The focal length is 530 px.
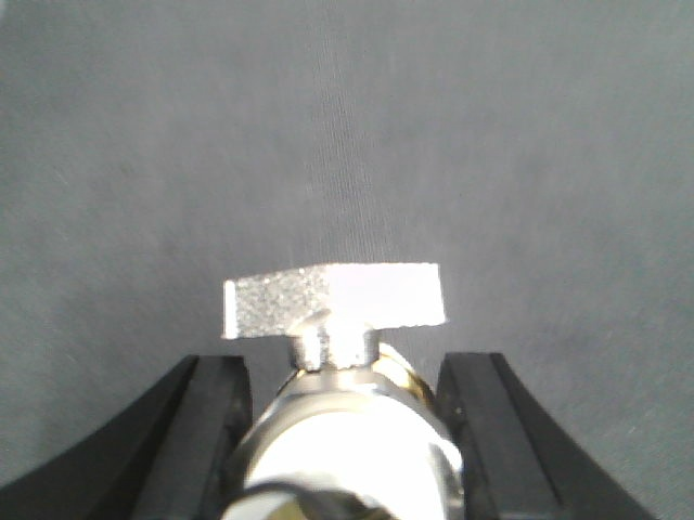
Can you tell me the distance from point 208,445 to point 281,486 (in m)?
0.01

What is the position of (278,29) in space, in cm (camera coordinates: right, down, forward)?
(-4.6, -17.2, 44.6)

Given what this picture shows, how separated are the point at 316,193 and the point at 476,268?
118 millimetres

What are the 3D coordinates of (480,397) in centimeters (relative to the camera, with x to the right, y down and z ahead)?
(2.6, 2.9, 9.5)

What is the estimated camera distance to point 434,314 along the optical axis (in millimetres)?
114

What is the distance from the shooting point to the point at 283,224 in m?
0.36

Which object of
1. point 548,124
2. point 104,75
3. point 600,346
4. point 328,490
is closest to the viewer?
point 328,490

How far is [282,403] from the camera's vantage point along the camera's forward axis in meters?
0.10

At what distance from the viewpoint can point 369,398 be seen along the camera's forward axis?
94 mm

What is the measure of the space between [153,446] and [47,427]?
0.27 m

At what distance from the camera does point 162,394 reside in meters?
0.10

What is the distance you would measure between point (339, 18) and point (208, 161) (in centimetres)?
17.2

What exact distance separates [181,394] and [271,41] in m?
0.39

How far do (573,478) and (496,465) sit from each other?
1.1 centimetres

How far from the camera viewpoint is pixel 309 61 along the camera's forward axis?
42.8cm

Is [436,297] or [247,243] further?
[247,243]

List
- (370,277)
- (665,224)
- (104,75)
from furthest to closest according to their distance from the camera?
(104,75)
(665,224)
(370,277)

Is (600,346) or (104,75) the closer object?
(600,346)

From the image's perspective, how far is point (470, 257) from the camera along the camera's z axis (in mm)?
341

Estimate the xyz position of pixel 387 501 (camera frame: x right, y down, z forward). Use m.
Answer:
(0.008, 0.042, 0.084)

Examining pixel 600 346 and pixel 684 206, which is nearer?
pixel 600 346

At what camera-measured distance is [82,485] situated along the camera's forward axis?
0.241 ft

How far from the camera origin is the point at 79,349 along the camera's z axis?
32.5cm
